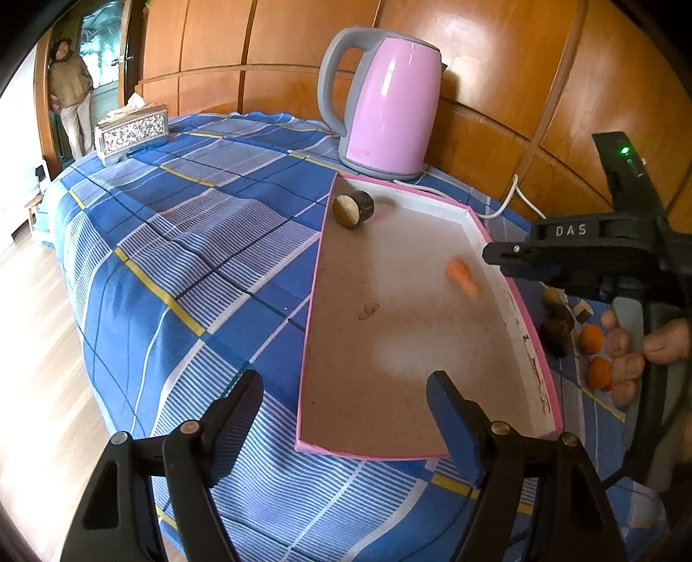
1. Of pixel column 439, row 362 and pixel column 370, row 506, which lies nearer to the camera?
Pixel column 370, row 506 is closest.
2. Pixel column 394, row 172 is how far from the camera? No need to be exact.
About 379 mm from the camera.
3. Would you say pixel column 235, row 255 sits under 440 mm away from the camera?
yes
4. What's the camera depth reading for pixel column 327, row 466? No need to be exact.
136 mm.
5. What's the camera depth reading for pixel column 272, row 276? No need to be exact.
Its depth is about 213 mm.
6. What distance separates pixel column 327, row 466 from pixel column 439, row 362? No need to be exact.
Roughly 110 mm.
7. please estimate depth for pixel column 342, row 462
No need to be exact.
Maybe 136 mm.
